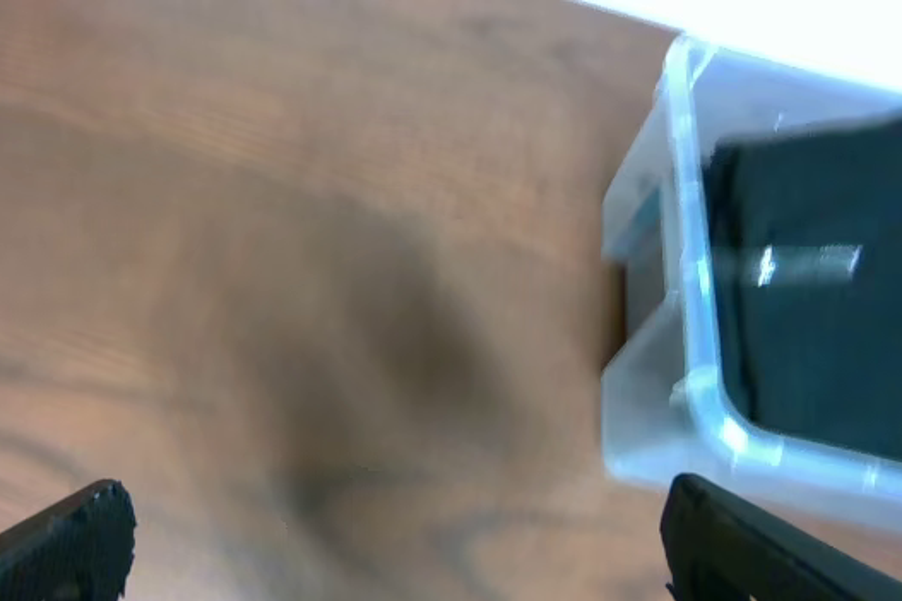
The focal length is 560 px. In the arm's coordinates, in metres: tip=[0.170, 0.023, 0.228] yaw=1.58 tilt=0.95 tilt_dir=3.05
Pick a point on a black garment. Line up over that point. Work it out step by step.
Black garment: at (824, 343)
Going straight down, the gripper lands at: (322, 572)
Error right in the image ≈ 0.224 m
Error up in the image ≈ 0.095 m
Image right, in the arm's axes = (cos(yaw), sin(yaw)) = (cos(1.58), sin(1.58)) = (-0.009, 1.000)
Image up, in the arm's axes = (-sin(yaw), cos(yaw)) = (-1.000, -0.009)
Move = error right × image right + error up × image up = 0.224 × (-0.009, 1.000) + 0.095 × (-1.000, -0.009) = (-0.097, 0.223) m
Goal = tip + move = (0.170, 0.023) + (-0.097, 0.223) = (0.073, 0.246) m
Length of the move = √((-0.097)² + 0.223²) = 0.243 m
Lined up already (within 0.02 m)? 0.243 ≥ 0.02, so no
